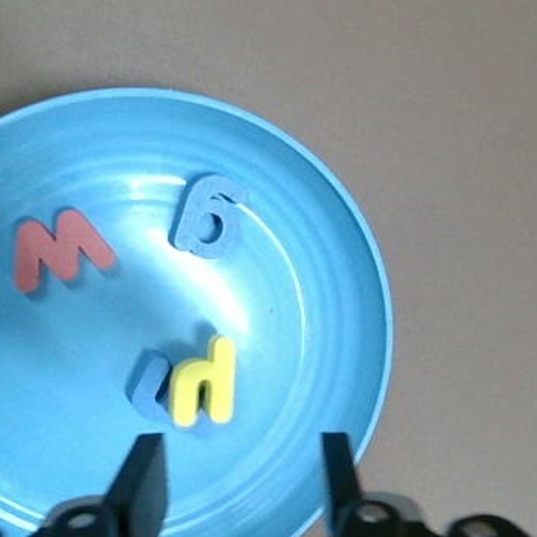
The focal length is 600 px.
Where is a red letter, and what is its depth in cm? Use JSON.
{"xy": [39, 247], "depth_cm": 21.0}
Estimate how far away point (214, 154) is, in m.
0.227
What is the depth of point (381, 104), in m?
0.257
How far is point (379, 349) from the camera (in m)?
0.249
